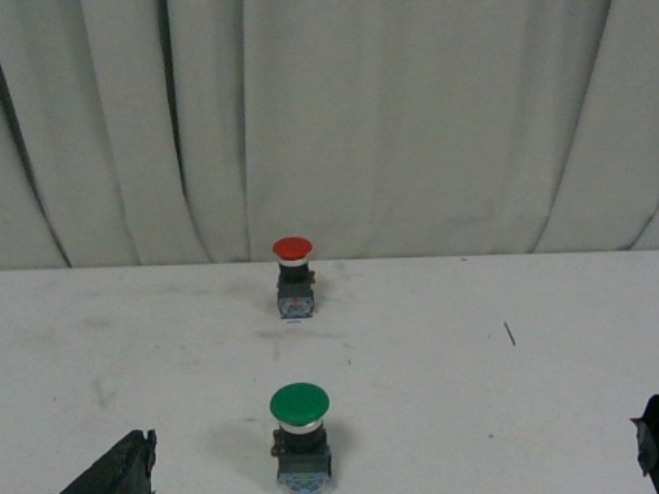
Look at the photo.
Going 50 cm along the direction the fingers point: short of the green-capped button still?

no

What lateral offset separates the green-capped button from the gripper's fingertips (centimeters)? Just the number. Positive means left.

2.5

